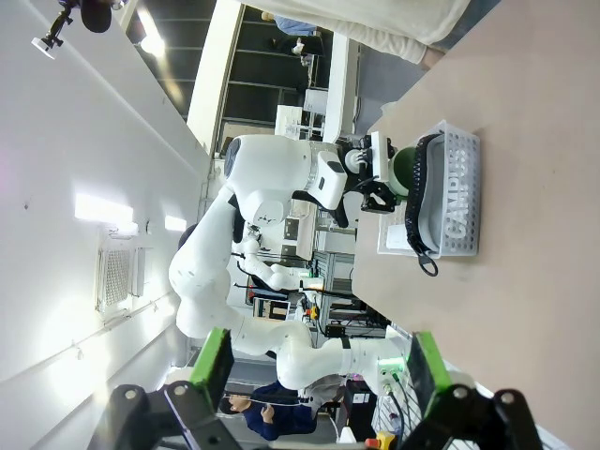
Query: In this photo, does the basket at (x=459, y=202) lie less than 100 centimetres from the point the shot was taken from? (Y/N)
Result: Y.
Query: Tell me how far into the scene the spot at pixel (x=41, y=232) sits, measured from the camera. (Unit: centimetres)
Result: The spot at pixel (x=41, y=232) sits about 251.5 centimetres away.
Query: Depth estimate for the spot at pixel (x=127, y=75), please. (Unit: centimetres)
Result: The camera is 382.7 centimetres from the spot at pixel (x=127, y=75).
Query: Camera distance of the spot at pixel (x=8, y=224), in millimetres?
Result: It's about 2076 millimetres away.
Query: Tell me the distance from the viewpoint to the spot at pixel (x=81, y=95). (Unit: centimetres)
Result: Depth: 294.0 centimetres.
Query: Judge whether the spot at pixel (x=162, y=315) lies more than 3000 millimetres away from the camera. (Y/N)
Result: Y.
